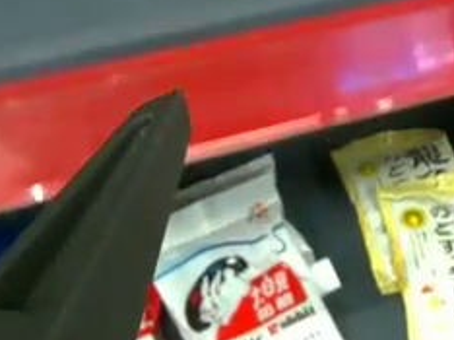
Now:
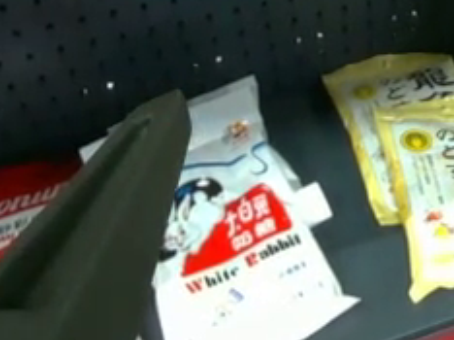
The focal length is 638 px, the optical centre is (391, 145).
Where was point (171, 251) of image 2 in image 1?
[206, 323]
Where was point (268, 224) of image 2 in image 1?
[287, 298]
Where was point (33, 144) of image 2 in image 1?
hidden
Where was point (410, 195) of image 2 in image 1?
[407, 268]
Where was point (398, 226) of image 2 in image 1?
[397, 295]
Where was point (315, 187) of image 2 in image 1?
[326, 261]
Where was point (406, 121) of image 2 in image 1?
[405, 198]
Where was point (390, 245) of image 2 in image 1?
[392, 310]
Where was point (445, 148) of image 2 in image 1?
[438, 225]
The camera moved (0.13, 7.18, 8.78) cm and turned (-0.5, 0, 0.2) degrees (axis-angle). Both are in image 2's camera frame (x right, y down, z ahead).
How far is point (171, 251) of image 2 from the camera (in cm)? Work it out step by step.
Match in image 1: (206, 323)
Lens distortion: small
Without the rotation = (206, 323) rotated by (0.5, 0, -0.2) degrees = (207, 318)
Shift in y = 318 - 251 = 67 px
Pixels from centre = 318 - 145 = 173 px
Depth = (focal length * move down - pixels from centre * move ahead) / shift = (638 * 7.18 - 173 * 8.78) / 67 = (4580.84 - 1518.94) / 67 = 3061.9 / 67 = 45.7 cm
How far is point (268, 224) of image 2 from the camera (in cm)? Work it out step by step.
Match in image 1: (287, 298)
Lens distortion: small
Without the rotation = (287, 298) rotated by (0.5, 0, -0.2) degrees = (288, 292)
Shift in y = 292 - 224 = 68 px
Pixels from centre = 292 - 145 = 147 px
Depth = (focal length * move down - pixels from centre * move ahead) / shift = (638 * 7.18 - 147 * 8.78) / 68 = (4580.84 - 1290.66) / 68 = 3290.18 / 68 = 48.4 cm
